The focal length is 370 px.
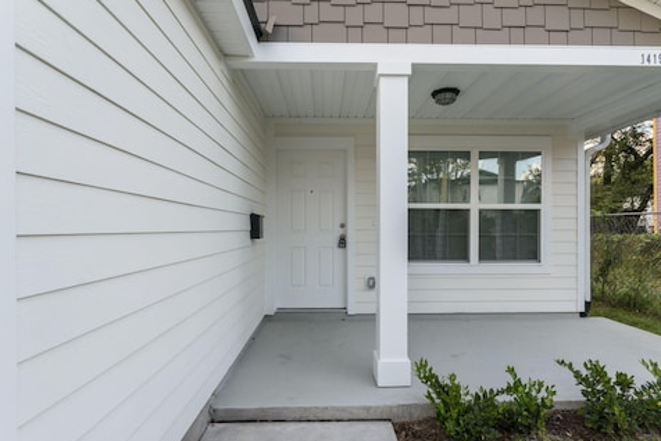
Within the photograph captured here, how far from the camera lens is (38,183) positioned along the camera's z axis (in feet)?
3.05

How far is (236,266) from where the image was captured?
9.30ft

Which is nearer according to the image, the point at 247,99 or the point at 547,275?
the point at 247,99

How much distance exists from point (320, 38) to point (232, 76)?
0.71 m

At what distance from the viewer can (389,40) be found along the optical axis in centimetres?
246

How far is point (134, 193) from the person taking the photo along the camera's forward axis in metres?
1.37

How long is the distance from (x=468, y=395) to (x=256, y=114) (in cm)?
301

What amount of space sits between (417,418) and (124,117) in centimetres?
212

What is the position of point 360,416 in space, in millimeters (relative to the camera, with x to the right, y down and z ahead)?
(177, 1153, 2128)

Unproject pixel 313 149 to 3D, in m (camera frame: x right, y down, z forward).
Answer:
(-0.19, -0.80, 4.26)

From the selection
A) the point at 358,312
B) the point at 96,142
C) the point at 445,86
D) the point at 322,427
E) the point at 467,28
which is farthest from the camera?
the point at 358,312

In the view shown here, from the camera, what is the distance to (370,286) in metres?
4.16

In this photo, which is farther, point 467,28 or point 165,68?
point 467,28

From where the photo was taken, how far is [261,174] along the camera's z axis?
157 inches

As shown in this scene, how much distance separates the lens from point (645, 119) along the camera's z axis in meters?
3.81

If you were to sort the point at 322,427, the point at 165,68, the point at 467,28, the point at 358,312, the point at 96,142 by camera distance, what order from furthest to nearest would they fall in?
the point at 358,312
the point at 467,28
the point at 322,427
the point at 165,68
the point at 96,142

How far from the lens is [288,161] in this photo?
14.1 ft

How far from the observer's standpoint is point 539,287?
415cm

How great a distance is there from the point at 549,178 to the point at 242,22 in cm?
369

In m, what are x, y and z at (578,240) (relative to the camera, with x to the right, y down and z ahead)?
(2.82, 0.24, 4.17)

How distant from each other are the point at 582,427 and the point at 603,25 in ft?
8.39

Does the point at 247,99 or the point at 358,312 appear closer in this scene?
the point at 247,99

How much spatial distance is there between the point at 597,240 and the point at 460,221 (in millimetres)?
3002
